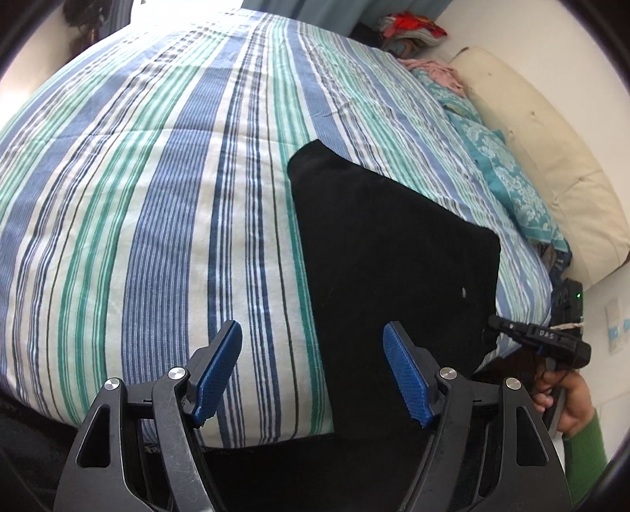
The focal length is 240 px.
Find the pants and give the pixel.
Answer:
(394, 252)

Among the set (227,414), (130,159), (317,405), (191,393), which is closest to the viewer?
(191,393)

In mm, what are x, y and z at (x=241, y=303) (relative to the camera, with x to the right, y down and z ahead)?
(-54, 32, 178)

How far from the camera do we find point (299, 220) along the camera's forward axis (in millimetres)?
233

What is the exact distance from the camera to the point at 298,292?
0.664ft

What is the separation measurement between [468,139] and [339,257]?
36.91 inches

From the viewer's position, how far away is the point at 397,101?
68.3 centimetres

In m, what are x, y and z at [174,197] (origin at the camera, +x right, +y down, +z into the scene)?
(-0.128, -0.058, 0.195)

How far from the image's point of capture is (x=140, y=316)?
14.1 centimetres

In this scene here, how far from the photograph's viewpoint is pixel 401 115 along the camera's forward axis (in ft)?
2.04

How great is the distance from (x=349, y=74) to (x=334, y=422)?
2.914 feet

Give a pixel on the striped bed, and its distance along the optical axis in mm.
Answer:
(165, 189), 195 mm

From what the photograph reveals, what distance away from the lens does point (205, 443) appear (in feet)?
0.43

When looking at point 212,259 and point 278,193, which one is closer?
point 212,259

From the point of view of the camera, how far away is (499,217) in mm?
556

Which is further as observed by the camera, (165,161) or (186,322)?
(165,161)

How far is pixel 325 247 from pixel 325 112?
323mm

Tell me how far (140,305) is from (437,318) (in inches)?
11.20

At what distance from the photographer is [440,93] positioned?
927 mm
